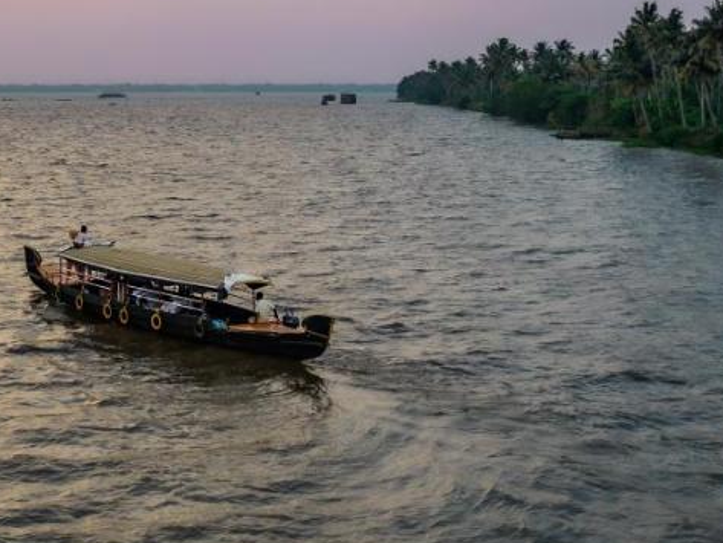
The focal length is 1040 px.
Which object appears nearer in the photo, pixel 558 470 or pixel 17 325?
pixel 558 470

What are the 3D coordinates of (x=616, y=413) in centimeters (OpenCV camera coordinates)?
(677, 381, 2992)

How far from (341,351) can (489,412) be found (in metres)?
7.18

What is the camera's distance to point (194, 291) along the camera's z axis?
1387 inches

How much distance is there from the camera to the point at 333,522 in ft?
72.1

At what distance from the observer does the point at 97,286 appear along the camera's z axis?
38.0m

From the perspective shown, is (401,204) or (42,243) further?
(401,204)

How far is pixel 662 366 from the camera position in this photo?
34992 mm

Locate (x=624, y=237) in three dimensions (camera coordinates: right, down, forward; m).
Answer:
(14.82, -2.05, 62.85)

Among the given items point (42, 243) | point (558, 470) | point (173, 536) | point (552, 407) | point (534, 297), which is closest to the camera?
point (173, 536)

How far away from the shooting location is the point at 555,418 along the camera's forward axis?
29283 mm

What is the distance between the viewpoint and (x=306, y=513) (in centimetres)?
2239

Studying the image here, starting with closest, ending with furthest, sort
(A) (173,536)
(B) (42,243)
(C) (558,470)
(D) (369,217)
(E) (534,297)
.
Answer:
(A) (173,536) → (C) (558,470) → (E) (534,297) → (B) (42,243) → (D) (369,217)

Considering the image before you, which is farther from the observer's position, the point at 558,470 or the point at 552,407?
the point at 552,407

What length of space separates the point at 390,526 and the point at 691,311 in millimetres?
25233

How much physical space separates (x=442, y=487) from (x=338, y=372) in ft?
31.0

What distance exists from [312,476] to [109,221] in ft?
145

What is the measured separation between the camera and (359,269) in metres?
50.5

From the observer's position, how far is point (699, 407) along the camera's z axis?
3075 centimetres

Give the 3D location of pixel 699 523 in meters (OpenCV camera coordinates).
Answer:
(6.71, 5.08, 22.75)

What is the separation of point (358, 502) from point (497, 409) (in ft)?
26.0

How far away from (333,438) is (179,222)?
131 feet

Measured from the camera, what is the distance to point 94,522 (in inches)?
837
